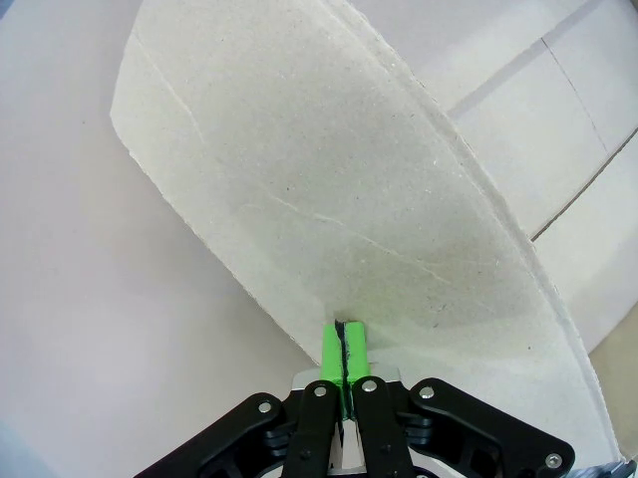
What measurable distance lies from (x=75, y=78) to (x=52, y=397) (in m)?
0.256

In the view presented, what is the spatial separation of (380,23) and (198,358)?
8.95 inches

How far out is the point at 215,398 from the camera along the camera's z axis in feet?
0.735

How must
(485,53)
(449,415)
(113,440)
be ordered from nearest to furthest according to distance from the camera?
1. (449,415)
2. (485,53)
3. (113,440)

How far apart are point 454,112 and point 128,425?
1.042ft

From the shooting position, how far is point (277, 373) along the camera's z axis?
0.218 meters

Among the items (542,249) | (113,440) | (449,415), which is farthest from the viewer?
(113,440)

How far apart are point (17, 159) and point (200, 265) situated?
158 millimetres

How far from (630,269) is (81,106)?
400mm

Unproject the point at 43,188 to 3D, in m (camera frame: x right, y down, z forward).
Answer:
(-0.182, -0.036, 0.188)

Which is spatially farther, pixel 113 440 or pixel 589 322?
pixel 113 440

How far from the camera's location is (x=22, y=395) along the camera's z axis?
233 millimetres

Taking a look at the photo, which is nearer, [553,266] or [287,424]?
[287,424]

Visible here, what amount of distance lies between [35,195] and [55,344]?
4.45 inches

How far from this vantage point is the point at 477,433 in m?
0.079

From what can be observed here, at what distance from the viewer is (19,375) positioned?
227 millimetres

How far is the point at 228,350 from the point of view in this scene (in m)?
0.214

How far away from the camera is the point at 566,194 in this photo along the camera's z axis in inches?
7.52

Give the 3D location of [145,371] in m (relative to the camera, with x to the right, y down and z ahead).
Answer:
(-0.120, 0.089, 0.220)

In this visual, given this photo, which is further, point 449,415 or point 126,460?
point 126,460

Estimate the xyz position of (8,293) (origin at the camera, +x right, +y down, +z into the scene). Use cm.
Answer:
(-24.4, 3.9, 20.7)

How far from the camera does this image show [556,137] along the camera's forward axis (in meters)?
0.183

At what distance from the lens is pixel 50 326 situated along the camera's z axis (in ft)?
0.699
